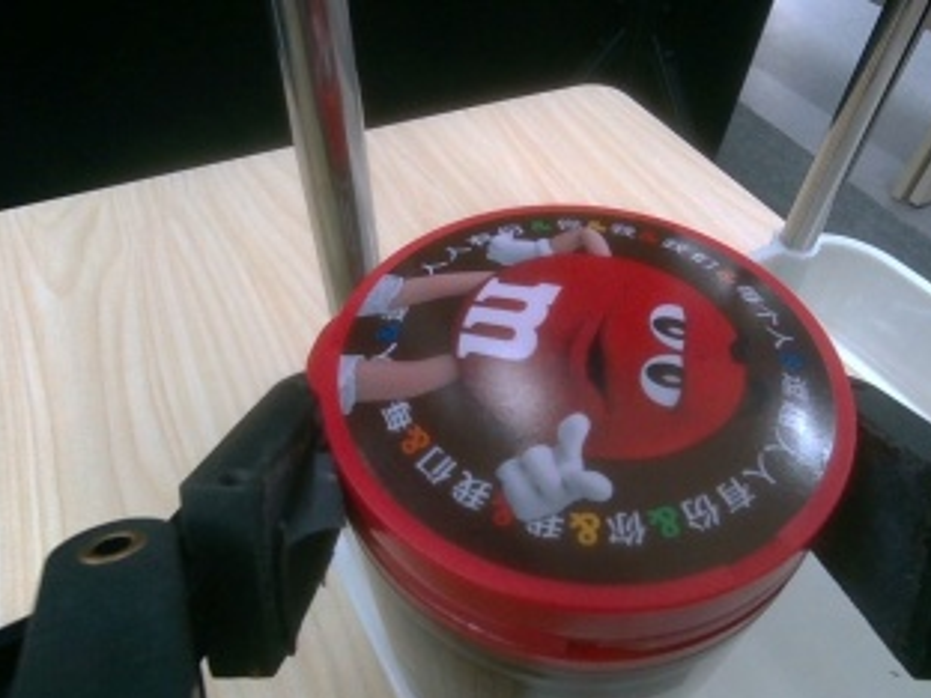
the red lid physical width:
6 cm
